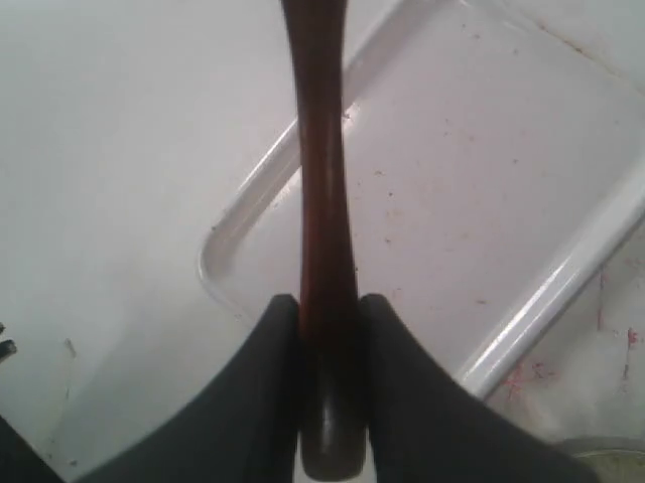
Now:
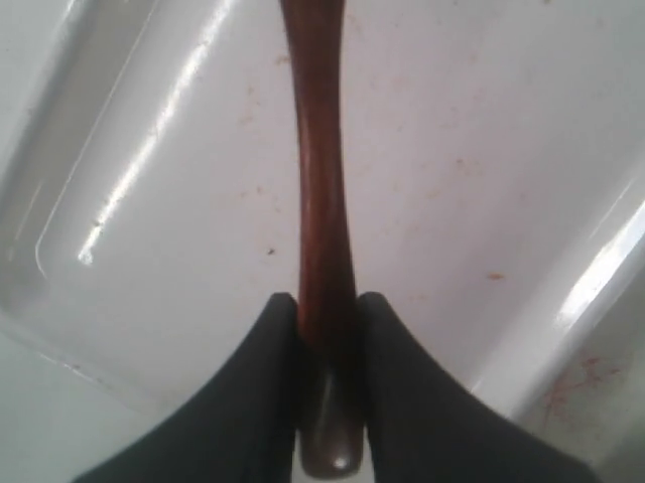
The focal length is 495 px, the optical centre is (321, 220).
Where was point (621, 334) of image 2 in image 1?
[557, 352]
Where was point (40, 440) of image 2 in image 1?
[206, 360]
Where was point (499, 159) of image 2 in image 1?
[495, 240]
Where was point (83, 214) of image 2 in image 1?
[263, 234]
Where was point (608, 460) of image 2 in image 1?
[544, 431]
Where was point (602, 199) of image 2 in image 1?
[551, 271]
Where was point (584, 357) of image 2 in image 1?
[534, 362]
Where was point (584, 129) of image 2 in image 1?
[544, 231]
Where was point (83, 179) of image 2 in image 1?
[268, 216]
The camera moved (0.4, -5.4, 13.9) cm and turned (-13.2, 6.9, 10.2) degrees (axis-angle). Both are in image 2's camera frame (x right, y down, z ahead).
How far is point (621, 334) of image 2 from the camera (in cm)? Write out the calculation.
In image 1: (557, 352)
Lens distortion: small
With the camera's turn undone = (557, 352) rotated by (13.2, -6.9, -10.2) degrees = (491, 197)
Shift in y = 197 − 334 = -137 px
Pixels from centre = 197 − 220 = -23 px
Depth = (focal length × move down − pixels from centre × move ahead) ÷ shift = (495 × (-5.4) − (-23) × 13.9) ÷ (-137) = (-2673 − (-319.7)) ÷ (-137) = -2353.3 ÷ (-137) = 17.2 cm
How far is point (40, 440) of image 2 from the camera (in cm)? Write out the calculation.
In image 1: (206, 360)
Lens distortion: small
With the camera's turn undone = (206, 360) rotated by (13.2, -6.9, -10.2) degrees = (164, 268)
Shift in y = 268 − 440 = -172 px
Pixels from centre = 268 − 220 = 48 px
Depth = (focal length × move down − pixels from centre × move ahead) ÷ shift = (495 × (-5.4) − 48 × 13.9) ÷ (-172) = (-2673 − 667.2) ÷ (-172) = -3340.2 ÷ (-172) = 19.4 cm
